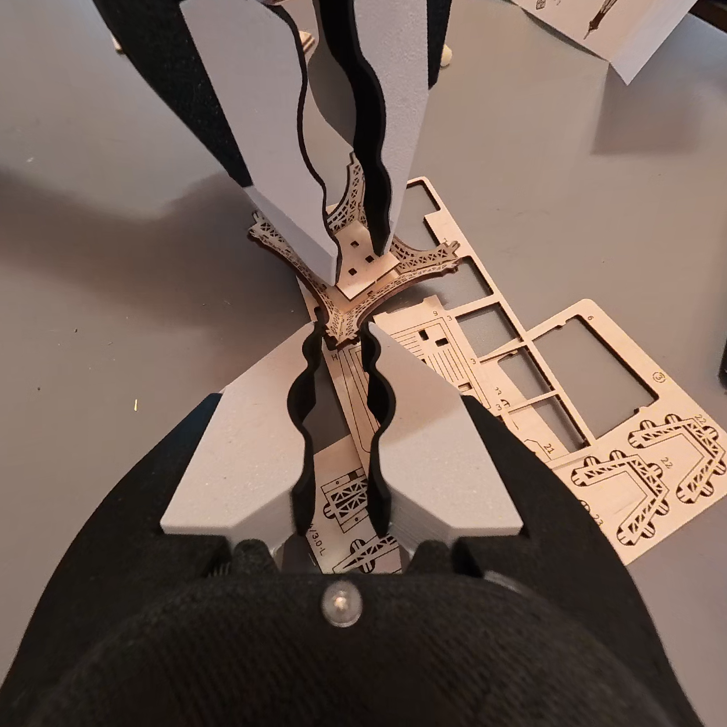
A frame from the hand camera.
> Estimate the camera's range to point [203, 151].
220 millimeters
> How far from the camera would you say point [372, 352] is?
118 millimeters
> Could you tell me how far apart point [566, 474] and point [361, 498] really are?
83 millimeters
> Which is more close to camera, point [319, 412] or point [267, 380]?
point [267, 380]
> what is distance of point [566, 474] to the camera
148 millimeters
